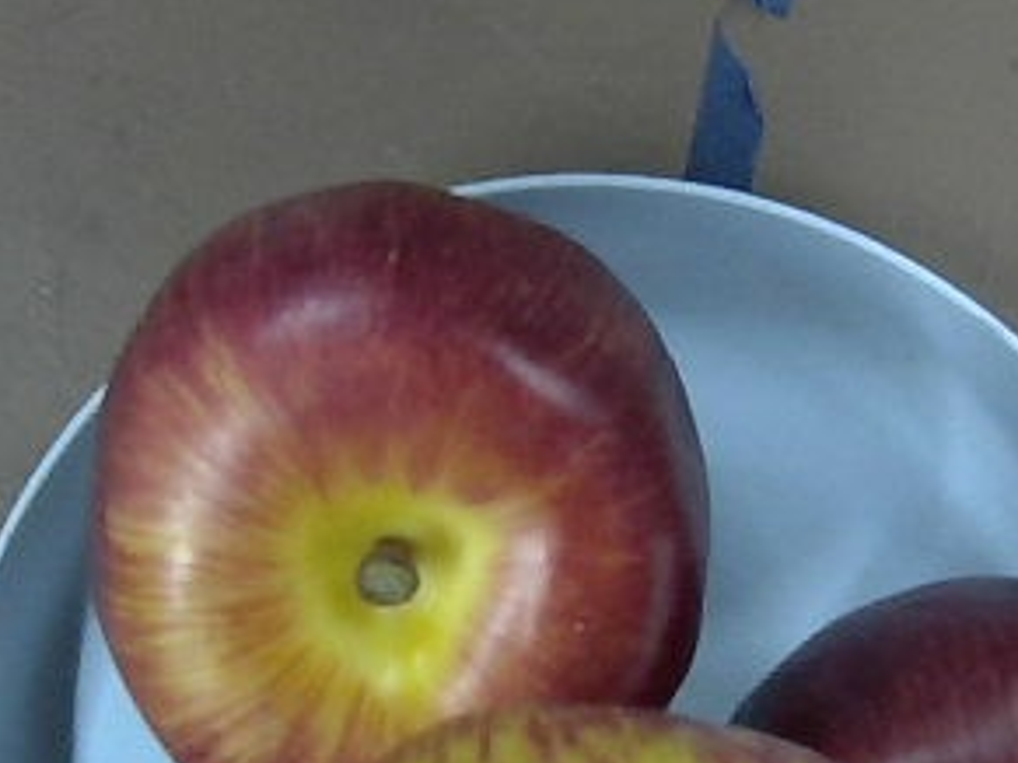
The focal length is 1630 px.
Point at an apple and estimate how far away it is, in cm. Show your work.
Location: (400, 470)
Edges: (95, 598), (675, 372)
Apparent size = sqrt((675 - 95)**2 + (598 - 372)**2) = 622 px
True size ~ 6.9 cm
Depth = focal length * true size / apparent size = 1630 * 6.9 / 622 = 18.1 cm
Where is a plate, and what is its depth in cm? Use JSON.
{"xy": [897, 446], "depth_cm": 23.8}
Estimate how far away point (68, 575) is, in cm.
23.7
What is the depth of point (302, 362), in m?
0.170
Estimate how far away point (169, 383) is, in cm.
17.4
